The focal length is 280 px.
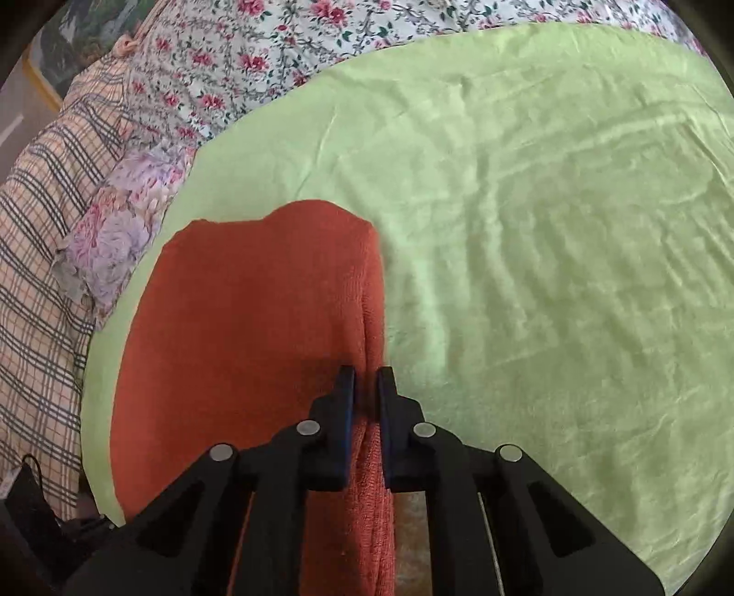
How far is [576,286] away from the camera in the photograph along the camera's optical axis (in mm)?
98

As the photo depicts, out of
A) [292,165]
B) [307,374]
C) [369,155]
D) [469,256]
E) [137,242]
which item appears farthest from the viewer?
[137,242]

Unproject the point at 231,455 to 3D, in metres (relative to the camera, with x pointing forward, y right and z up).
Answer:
(0.058, -0.034, -0.038)

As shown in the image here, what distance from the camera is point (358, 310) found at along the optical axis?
12.1 centimetres

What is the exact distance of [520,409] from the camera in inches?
3.51

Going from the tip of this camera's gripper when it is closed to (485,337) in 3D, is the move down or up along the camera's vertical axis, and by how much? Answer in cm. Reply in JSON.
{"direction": "up", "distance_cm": 2.3}

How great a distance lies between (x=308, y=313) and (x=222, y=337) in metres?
0.05

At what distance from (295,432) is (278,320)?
0.224 feet

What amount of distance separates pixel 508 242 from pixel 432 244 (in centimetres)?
4.2

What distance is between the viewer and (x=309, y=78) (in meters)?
0.32

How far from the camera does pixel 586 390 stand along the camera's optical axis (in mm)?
76

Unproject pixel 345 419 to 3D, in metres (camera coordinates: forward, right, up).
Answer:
(0.080, -0.006, -0.034)

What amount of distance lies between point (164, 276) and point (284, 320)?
0.14m

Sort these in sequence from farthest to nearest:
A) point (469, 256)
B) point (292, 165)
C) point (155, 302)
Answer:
point (292, 165) > point (155, 302) > point (469, 256)

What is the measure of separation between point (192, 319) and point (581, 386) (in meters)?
0.20

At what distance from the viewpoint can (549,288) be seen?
0.11 meters

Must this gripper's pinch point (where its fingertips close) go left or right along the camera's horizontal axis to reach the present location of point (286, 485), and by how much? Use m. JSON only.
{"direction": "left", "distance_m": 0.019}

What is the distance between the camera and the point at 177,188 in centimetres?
45.4

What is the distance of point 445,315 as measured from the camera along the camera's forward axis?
0.422ft

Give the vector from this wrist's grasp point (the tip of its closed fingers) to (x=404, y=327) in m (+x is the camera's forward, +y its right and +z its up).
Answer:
(0.006, 0.017, 0.025)

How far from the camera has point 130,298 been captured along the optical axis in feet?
1.22

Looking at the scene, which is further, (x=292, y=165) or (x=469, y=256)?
(x=292, y=165)

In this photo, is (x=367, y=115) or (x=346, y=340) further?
(x=367, y=115)

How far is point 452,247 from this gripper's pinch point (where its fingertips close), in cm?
8.2

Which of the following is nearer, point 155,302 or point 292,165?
point 155,302

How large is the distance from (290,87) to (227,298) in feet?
1.29

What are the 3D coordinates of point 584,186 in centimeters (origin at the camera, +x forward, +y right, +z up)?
(11.4, 12.3, 6.7)
